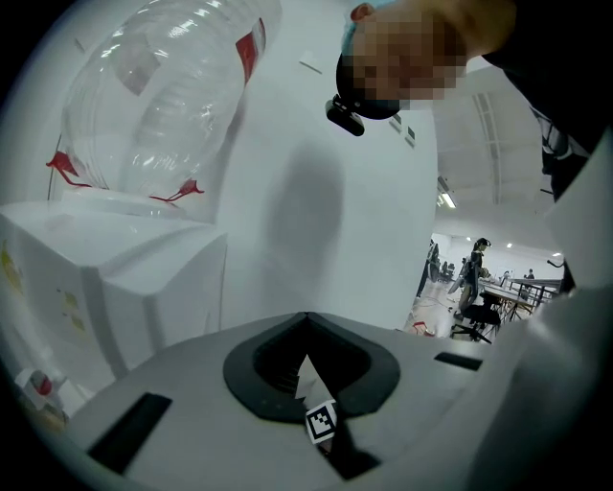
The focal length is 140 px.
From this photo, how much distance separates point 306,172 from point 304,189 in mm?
44

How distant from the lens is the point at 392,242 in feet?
1.71

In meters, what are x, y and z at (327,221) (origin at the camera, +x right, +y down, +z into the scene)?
(0.057, -0.060, 0.385)

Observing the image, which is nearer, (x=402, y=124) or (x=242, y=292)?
(x=242, y=292)

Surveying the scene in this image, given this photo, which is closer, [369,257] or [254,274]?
[254,274]

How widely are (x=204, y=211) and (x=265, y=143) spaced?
203mm

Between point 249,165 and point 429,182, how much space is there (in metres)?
0.86

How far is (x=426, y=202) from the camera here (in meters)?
0.61

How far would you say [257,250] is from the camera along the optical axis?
0.32 meters

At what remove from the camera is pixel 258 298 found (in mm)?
342

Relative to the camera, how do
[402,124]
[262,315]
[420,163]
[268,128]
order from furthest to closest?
[420,163], [402,124], [262,315], [268,128]

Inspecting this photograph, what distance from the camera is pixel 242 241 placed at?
307 millimetres

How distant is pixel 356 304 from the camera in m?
0.49

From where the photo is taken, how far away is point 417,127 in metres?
0.50

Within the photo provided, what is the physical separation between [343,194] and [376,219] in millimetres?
165

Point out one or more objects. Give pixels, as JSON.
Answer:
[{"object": "dispenser", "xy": [115, 287]}, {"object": "inverted bottle", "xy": [162, 97]}]

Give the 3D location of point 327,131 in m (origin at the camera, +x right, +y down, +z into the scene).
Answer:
(0.058, -0.306, 0.338)

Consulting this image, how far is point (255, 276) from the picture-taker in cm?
33.1
